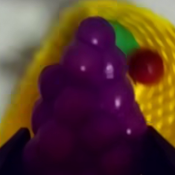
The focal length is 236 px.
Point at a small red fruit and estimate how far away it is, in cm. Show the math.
Position in the image: (146, 66)
Endpoints: (145, 48), (145, 84)
Apparent size = 84 - 48 = 36 px
Real size: about 4.5 cm
Distance = focal length * real size / apparent size = 236 * 4.5 / 36 = 29.5 cm
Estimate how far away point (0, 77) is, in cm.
28.8
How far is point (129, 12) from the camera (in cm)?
21.0
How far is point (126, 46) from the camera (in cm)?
26.4
